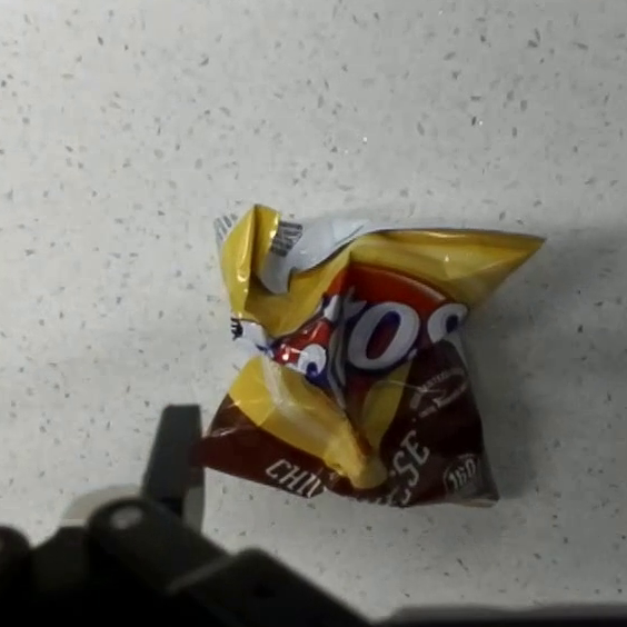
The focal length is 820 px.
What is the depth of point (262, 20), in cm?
26.2
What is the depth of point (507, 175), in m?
0.268
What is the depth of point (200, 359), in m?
0.298
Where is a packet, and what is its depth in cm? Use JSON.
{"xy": [355, 371], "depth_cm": 25.0}
